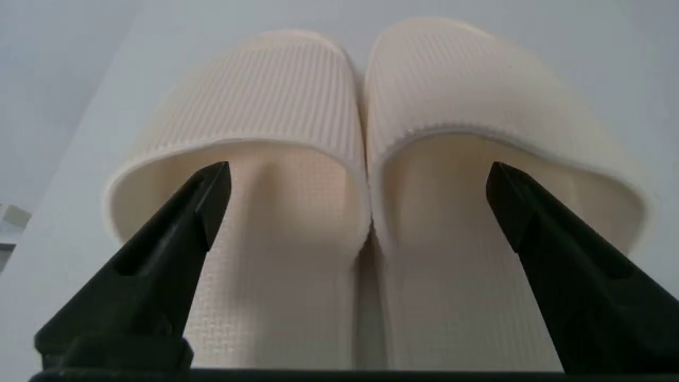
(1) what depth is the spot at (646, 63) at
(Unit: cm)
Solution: Around 20.9 centimetres
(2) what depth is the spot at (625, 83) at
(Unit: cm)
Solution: Around 20.2 centimetres
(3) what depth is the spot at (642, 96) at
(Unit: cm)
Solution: Around 19.6 centimetres
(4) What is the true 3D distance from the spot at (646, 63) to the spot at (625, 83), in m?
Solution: Around 0.025 metres
